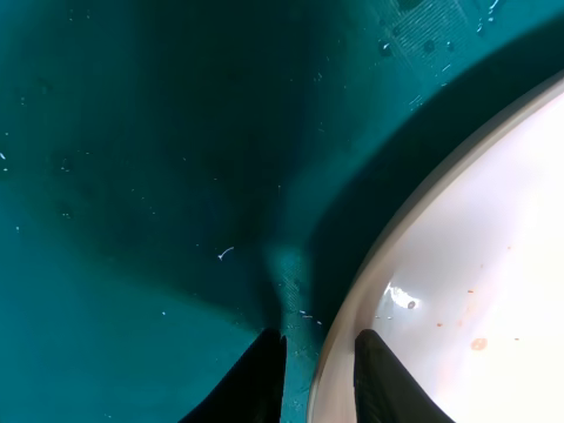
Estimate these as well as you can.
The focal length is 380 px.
How far do you reckon the spot at <101, 215> is from the spot at <482, 29>? In m, please. No need to be exact.
about 0.09m
How far back from the lens is the spot at <374, 173>? In m, please. No need to be exact.
about 0.08m
Give me the depth of the spot at <220, 120>. In m, please. No need to be exact.
about 0.08m
